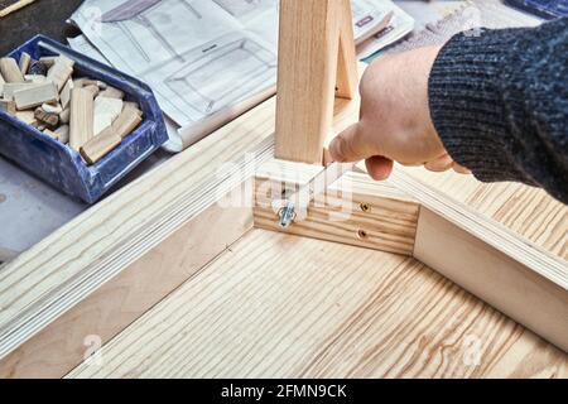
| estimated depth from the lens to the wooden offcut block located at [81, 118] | 0.813 m |
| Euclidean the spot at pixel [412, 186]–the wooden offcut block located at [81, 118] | 0.275 m |
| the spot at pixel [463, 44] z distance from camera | 0.591 m |
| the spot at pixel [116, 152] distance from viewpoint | 0.791 m |
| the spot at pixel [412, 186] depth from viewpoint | 0.731 m |
